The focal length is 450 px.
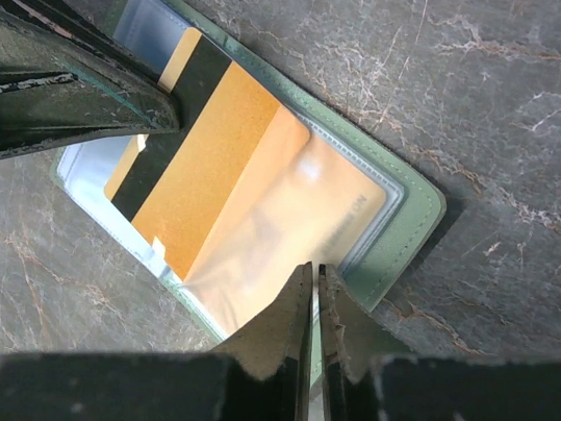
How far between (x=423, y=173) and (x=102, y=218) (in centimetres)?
14.2

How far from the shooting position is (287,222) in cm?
15.9

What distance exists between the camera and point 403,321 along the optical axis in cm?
14.8

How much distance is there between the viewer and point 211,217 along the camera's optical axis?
0.173 m

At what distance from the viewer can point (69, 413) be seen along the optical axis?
0.032 meters

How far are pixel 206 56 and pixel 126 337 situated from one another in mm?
139

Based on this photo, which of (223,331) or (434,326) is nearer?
(434,326)

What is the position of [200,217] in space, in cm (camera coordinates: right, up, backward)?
(-3.0, -0.3, -17.5)

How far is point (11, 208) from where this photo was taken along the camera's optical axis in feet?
0.847

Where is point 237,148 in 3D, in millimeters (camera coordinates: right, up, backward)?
(-15, 22, -162)

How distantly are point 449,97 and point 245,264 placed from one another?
0.092 metres

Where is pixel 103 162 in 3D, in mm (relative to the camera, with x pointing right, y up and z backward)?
(-76, 21, -203)

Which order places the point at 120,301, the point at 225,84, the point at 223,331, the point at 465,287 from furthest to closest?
1. the point at 120,301
2. the point at 223,331
3. the point at 225,84
4. the point at 465,287

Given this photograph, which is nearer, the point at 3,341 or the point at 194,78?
the point at 194,78

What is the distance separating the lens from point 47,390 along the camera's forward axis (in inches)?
1.32

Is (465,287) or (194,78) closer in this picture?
(465,287)

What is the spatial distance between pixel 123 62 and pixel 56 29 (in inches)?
0.82

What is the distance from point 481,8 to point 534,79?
2.5 cm

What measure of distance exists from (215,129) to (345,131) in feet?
0.155

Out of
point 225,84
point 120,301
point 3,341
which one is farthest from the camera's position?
point 3,341

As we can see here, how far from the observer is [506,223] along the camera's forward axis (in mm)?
127

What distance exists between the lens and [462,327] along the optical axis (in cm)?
13.7

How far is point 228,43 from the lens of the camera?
17.0 centimetres
